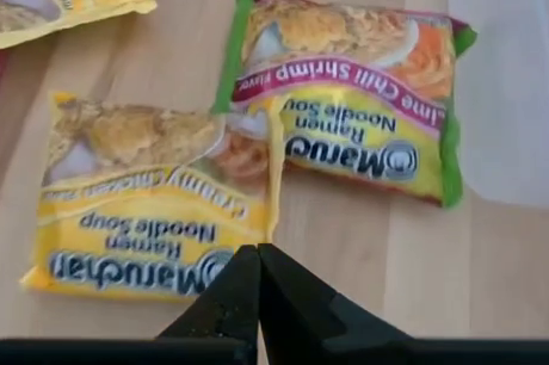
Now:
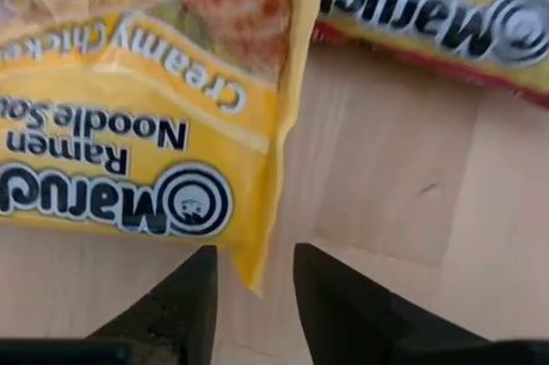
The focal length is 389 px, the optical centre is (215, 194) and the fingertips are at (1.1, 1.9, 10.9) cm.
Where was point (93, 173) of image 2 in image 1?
[159, 259]
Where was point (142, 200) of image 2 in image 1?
[190, 274]
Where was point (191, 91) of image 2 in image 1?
[217, 208]
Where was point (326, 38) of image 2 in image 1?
[291, 169]
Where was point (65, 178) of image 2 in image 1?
[141, 263]
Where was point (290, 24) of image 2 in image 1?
[269, 165]
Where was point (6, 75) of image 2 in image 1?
[101, 203]
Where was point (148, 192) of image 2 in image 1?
[193, 269]
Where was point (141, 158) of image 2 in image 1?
[189, 248]
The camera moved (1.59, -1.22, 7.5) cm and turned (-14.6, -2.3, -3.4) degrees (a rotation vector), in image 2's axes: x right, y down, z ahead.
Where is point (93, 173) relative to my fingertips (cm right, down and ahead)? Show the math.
In image 1: (159, 259)
Lens distortion: small
Without the rotation = (159, 259) rotated by (14.6, 2.3, 3.4) degrees = (175, 156)
Shift in x = 175 - 93 = 82 px
Pixels from centre = 175 - 215 = -40 px
Depth = (focal length * move right - pixels from centre * move ahead) / shift = (389 * 1.59 - (-40) * 7.5) / 82 = (618.51 - (-300)) / 82 = 918.51 / 82 = 11.2 cm
Right of the camera = (x - centre x) * depth / focal length = (93 - 215) * 11.2 / 389 = -3.5 cm
Down from the camera = (y - centre y) * depth / focal length = (173 - 194) * 11.2 / 389 = -0.6 cm
From the fingertips = (right, down, depth) - fingertips = (-3.5, -0.6, 11.2) - (1.1, 1.9, 10.9) = (-4.6, -2.5, 0.3) cm
Would closing now pinch that exact spot? no
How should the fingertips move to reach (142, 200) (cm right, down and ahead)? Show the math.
In image 1: (190, 274)
Lens distortion: small
Without the rotation = (190, 274) rotated by (14.6, 2.3, 3.4) degrees = (204, 173)
Shift in x = 204 - 142 = 62 px
Pixels from centre = 204 - 215 = -11 px
Depth = (focal length * move right - pixels from centre * move ahead) / shift = (389 * 1.59 - (-11) * 7.5) / 62 = (618.51 - (-82.5)) / 62 = 701.01 / 62 = 11.3 cm
Right of the camera = (x - centre x) * depth / focal length = (142 - 215) * 11.3 / 389 = -2.1 cm
Down from the camera = (y - centre y) * depth / focal length = (200 - 194) * 11.3 / 389 = 0.2 cm
From the fingertips = (right, down, depth) - fingertips = (-2.1, 0.2, 11.3) - (1.1, 1.9, 10.9) = (-3.2, -1.7, 0.4) cm
Would closing now pinch that exact spot? maybe
